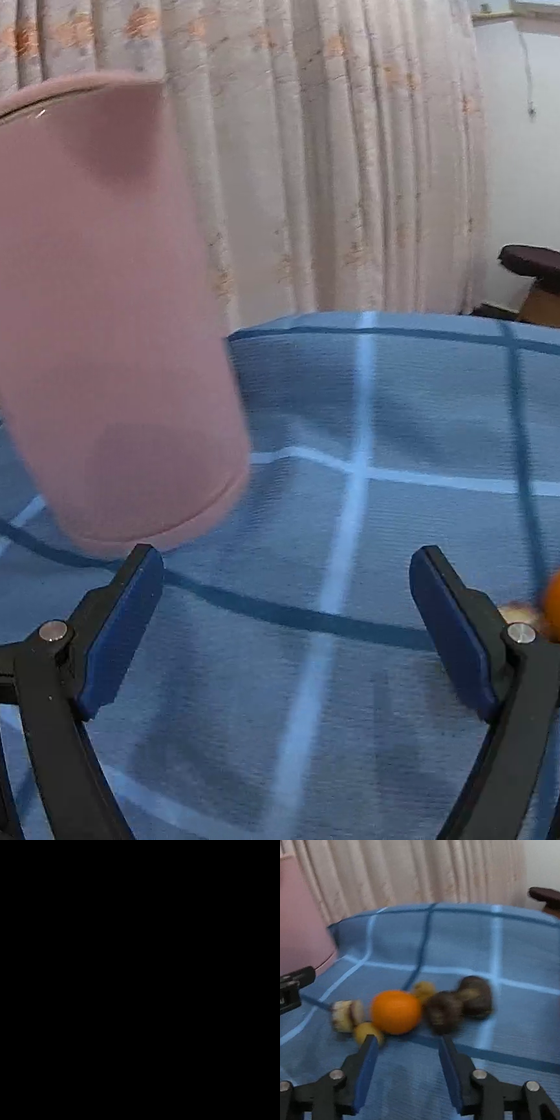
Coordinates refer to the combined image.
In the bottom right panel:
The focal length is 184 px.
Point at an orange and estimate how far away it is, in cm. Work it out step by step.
Position in the image: (397, 1012)
Edges: (370, 1012), (421, 1012)
Apparent span = 421 - 370 = 51 px
Actual span ≈ 4.6 cm
Depth = focal length × actual span / apparent span = 184 × 4.6 / 51 = 16.6 cm
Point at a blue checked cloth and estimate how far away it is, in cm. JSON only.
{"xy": [471, 944], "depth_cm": 23.7}
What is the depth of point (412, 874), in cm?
96.0
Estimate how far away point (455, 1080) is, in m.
0.077
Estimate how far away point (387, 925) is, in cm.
29.3
